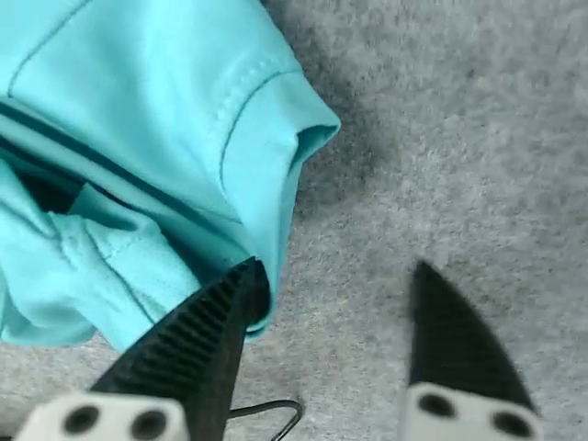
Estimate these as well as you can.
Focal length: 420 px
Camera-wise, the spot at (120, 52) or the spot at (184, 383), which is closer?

spot at (184, 383)

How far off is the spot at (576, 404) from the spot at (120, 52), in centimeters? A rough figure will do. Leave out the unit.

26

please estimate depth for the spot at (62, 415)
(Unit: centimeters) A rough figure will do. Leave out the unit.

7

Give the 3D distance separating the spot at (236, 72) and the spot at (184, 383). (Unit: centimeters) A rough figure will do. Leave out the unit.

9

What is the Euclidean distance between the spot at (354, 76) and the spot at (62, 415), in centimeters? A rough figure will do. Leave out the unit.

12

